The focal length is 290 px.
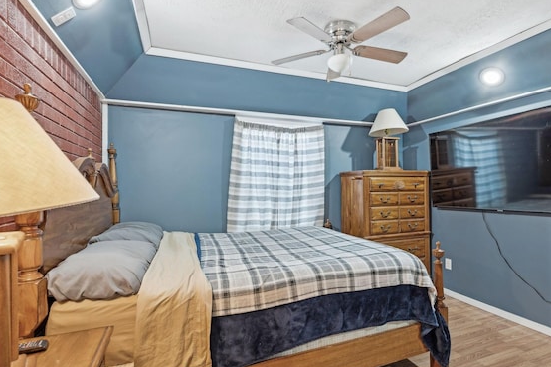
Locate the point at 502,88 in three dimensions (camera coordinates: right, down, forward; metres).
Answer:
(2.15, -0.90, 2.68)

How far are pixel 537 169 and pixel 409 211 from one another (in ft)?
4.02

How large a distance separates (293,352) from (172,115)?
2.53 m

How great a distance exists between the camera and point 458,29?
249cm

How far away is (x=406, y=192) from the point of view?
328 centimetres

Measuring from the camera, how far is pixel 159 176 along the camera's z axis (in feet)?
10.1

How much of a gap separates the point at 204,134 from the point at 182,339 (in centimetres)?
226

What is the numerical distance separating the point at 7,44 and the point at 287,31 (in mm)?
1923

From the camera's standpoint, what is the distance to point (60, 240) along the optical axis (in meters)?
1.59

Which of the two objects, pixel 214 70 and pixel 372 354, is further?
pixel 214 70

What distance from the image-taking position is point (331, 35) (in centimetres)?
220

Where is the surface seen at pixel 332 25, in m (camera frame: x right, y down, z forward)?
(0.47, -1.30, 2.42)

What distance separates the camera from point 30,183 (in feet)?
1.93

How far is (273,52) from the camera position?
3021mm

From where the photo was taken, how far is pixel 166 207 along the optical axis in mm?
3092

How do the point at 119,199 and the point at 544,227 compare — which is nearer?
the point at 544,227

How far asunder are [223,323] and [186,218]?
1.87 m

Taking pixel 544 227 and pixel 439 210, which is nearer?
pixel 544 227

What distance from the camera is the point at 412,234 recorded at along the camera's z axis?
3.25 metres

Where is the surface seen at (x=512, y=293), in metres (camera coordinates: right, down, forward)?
(2.19, 1.02, 2.57)

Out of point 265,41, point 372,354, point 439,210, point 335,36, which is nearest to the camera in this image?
point 372,354

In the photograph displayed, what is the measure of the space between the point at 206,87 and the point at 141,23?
0.82 metres

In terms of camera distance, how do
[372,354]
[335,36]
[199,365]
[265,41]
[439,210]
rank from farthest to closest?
[439,210] > [265,41] > [335,36] > [372,354] > [199,365]
